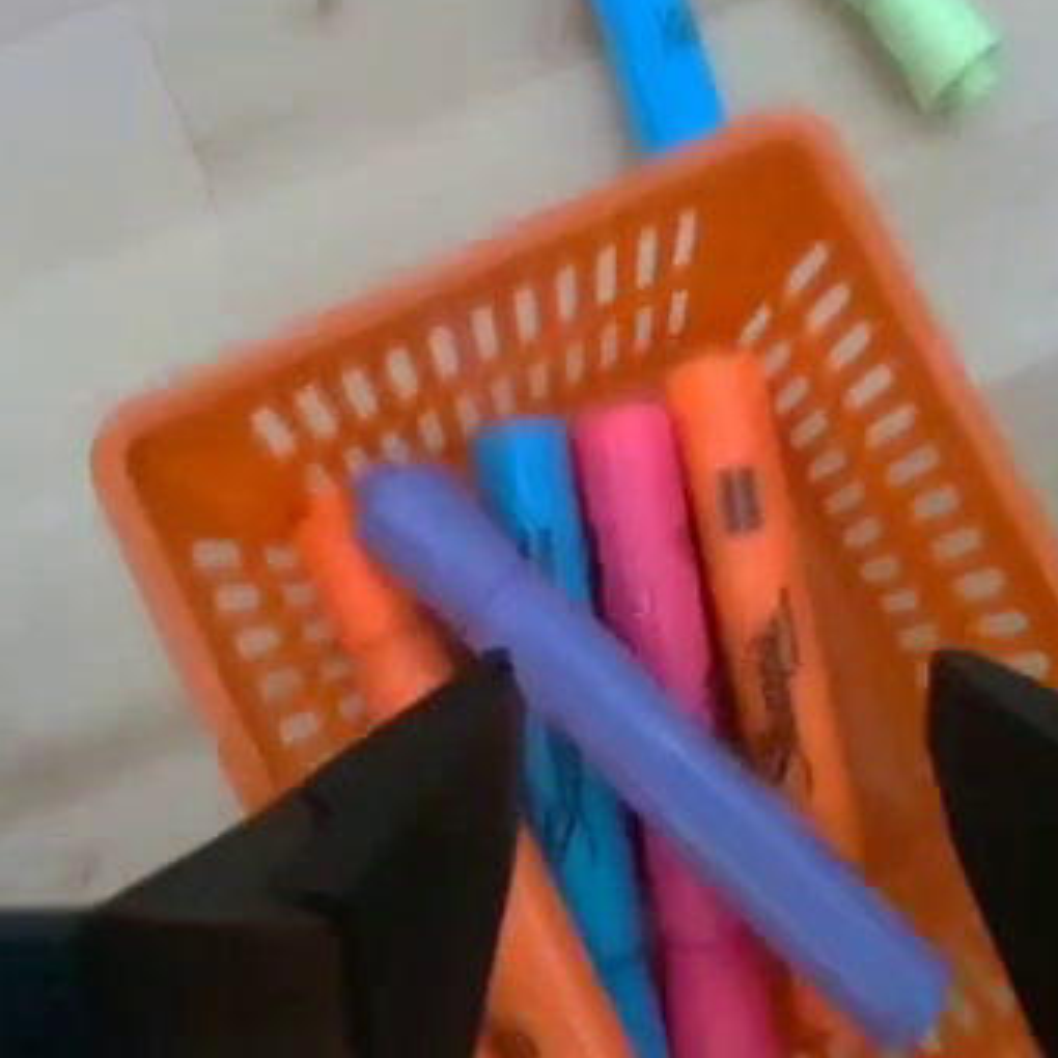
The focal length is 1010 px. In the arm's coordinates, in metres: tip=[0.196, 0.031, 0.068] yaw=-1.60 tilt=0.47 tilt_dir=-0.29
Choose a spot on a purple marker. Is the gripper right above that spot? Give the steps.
Purple marker: at (648, 742)
Spot straight below the gripper: (653, 666)
Error right in the image ≈ -0.002 m
Error up in the image ≈ -0.011 m
Image right, in the arm's axes = (cos(yaw), sin(yaw)) = (cos(-1.60), sin(-1.60)) = (-0.029, -1.000)
Image up, in the arm's axes = (-sin(yaw), cos(yaw)) = (1.000, -0.029)
Move = error right * image right + error up * image up = -0.002 * (-0.029, -1.000) + (-0.011) * (1.000, -0.029) = (-0.011, 0.002) m
Goal = tip + move = (0.196, 0.031) + (-0.011, 0.002) = (0.185, 0.033) m
Length of the move = sqrt((-0.011)^2 + 0.002^2) = 0.011 m
Lined up (within 0.02 m)? 0.011 < 0.02, so yes
